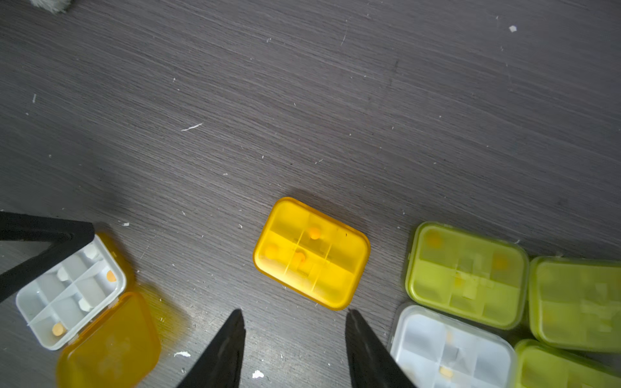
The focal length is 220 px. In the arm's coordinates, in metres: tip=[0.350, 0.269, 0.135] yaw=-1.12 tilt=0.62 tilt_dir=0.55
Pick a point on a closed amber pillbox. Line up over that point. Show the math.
Closed amber pillbox: at (311, 251)
Where the gripper would land: (311, 275)
Error right in the image ≈ 0.001 m
Error up in the image ≈ 0.020 m
Image right, in the arm's axes = (cos(yaw), sin(yaw)) = (cos(-1.12), sin(-1.12)) = (0.436, -0.900)
Image up, in the arm's axes = (-sin(yaw), cos(yaw)) = (0.900, 0.436)
Move = error right * image right + error up * image up = 0.001 * (0.436, -0.900) + 0.020 * (0.900, 0.436) = (0.018, 0.008) m
New position = tip + move = (0.350, 0.269) + (0.018, 0.008) = (0.368, 0.277) m
Distance to move = sqrt(0.018^2 + 0.008^2) = 0.01970 m
Lined up already (within 0.02 m)? 0.01970 < 0.02, so yes
